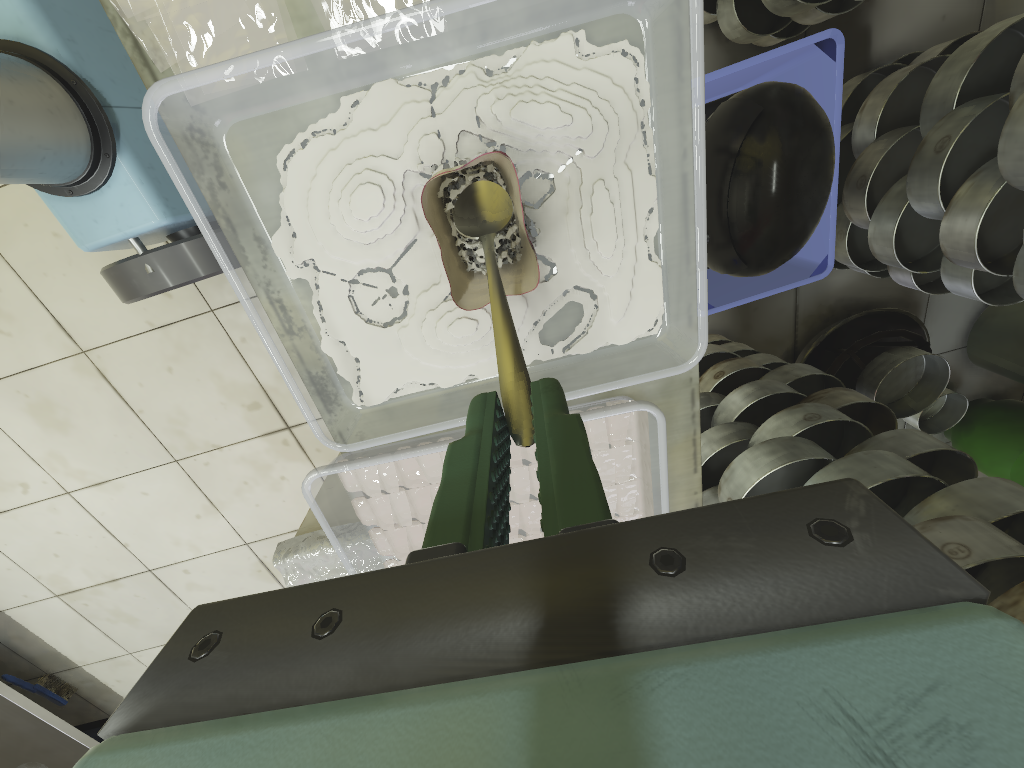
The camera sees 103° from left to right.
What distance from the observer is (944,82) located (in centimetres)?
67.6

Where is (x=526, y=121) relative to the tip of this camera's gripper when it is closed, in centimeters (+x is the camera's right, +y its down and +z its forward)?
(0.9, -23.3, 19.2)

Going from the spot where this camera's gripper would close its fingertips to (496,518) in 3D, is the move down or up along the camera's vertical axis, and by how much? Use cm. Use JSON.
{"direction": "down", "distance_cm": 2.3}

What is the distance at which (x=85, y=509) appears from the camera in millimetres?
1378

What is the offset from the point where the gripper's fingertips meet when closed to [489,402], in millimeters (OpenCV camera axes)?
(-11, -3, -11)

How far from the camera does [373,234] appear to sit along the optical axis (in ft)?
1.263

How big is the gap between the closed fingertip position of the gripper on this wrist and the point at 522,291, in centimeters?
15.5

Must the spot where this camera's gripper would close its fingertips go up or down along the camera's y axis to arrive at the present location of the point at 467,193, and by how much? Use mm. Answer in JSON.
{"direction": "up", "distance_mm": 113}

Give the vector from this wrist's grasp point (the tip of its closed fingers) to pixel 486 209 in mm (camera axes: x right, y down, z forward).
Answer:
(-17, -104, 66)

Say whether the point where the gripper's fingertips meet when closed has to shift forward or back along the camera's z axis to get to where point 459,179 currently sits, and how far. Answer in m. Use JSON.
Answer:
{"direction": "forward", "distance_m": 0.199}

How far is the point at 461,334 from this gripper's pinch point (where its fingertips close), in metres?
0.289

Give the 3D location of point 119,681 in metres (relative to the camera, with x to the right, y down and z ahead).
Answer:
(-1.755, 1.331, 1.808)

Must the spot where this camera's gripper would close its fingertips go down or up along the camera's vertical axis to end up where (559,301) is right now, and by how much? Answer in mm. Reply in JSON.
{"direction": "up", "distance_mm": 98}

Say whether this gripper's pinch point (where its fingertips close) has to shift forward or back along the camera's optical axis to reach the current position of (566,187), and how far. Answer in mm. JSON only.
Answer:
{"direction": "forward", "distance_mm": 229}

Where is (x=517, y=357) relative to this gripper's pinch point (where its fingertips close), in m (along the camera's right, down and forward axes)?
(-0.001, -0.020, 0.007)

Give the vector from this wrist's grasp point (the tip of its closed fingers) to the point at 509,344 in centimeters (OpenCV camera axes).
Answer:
(-0.4, -2.5, 0.9)

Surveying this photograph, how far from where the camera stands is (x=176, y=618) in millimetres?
1647

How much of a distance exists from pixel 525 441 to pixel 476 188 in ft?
0.491
